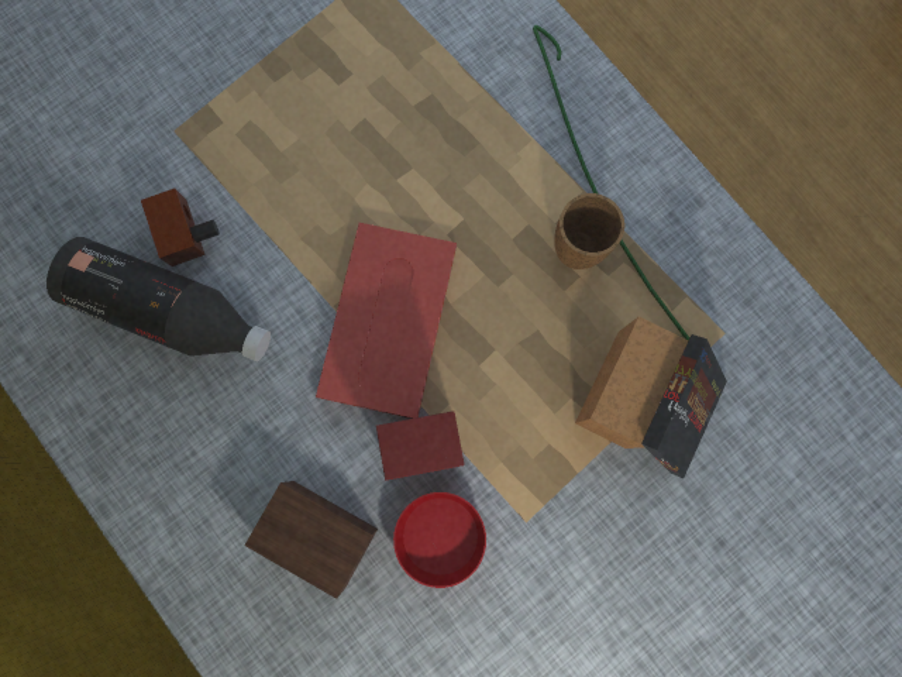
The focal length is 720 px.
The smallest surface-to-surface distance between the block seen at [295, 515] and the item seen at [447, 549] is 1.7 cm.
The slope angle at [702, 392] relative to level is 59°.
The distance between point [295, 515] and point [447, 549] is 14.4 cm.
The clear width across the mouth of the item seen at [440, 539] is 7.9 cm.
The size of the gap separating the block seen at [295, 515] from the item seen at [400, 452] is 4.8 cm.
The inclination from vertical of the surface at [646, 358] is 90°.
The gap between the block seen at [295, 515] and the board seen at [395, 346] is 8.0 cm.
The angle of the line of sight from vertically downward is 9°.
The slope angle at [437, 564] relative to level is 0°.
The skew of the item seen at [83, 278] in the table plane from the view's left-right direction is 22°.
